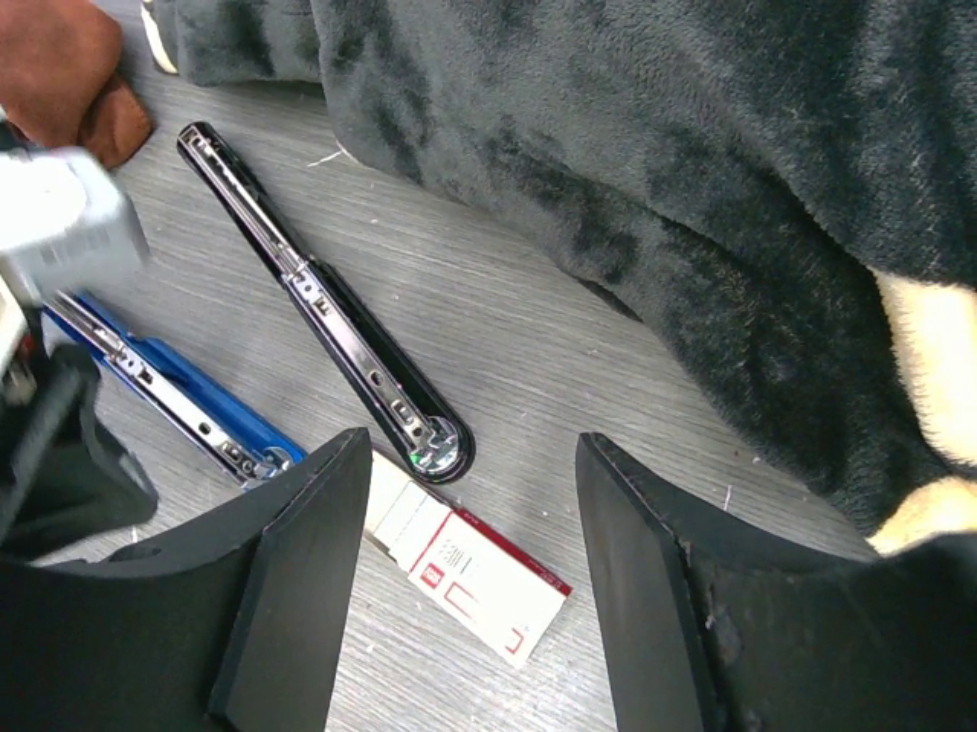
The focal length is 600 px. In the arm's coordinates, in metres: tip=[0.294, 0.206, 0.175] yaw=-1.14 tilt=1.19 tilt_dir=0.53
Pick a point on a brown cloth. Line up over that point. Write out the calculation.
Brown cloth: at (63, 90)
Spot straight below the gripper: (555, 503)
Error right in the picture ~ -0.297 m
Error up in the picture ~ 0.261 m
Picture right, in the arm's axes = (cos(yaw), sin(yaw)) = (cos(-1.14), sin(-1.14)) = (0.418, -0.909)
Picture up, in the arm's axes = (-sin(yaw), cos(yaw)) = (0.909, 0.418)
Move = error right * picture right + error up * picture up = -0.297 * (0.418, -0.909) + 0.261 * (0.909, 0.418) = (0.113, 0.379) m
Target = tip + move = (0.294, 0.206) + (0.113, 0.379) = (0.407, 0.585) m
Length of the move = sqrt(0.113**2 + 0.379**2) = 0.395 m
Already lined up (within 0.02 m)? 0.395 >= 0.02, so no
